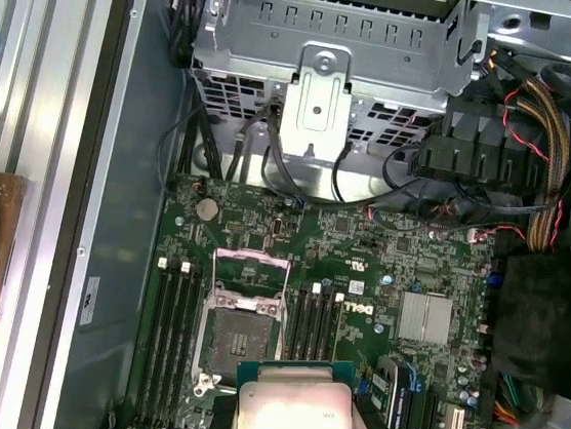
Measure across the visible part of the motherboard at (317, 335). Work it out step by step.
Physical size: about 30.7 cm
Opposite edges: (143, 305), (485, 365)
Size in the image = sqrt((485 - 143)^2 + (365 - 305)^2) = 347 px
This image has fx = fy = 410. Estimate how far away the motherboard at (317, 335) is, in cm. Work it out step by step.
Depth = focal length * physical size / size in the image = 410 * 30.7 / 347 = 36.3 cm
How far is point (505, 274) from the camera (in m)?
0.34
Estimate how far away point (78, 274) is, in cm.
21.7
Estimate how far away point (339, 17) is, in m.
0.30
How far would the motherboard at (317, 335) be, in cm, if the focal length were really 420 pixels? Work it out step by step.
Depth = focal length * physical size / size in the image = 420 * 30.7 / 347 = 37.2 cm
